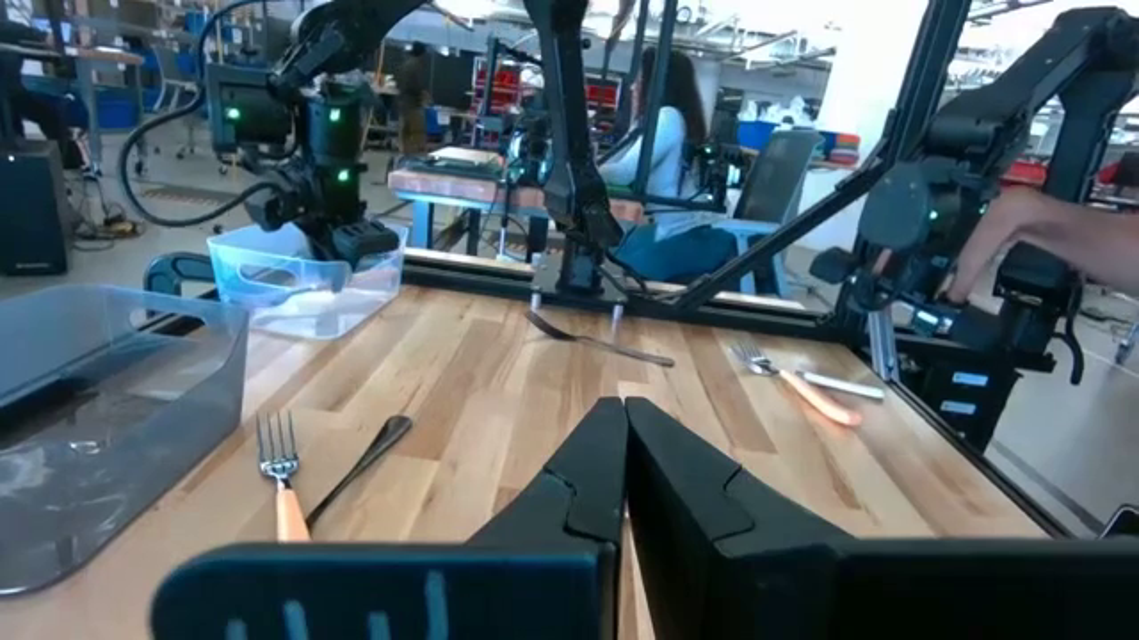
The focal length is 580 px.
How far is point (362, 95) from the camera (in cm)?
54.9
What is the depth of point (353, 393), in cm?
48.2
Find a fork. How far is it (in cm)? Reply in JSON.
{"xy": [278, 463], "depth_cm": 37.8}
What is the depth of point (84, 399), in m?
0.415
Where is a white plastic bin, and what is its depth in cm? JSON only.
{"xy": [306, 299], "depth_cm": 56.4}
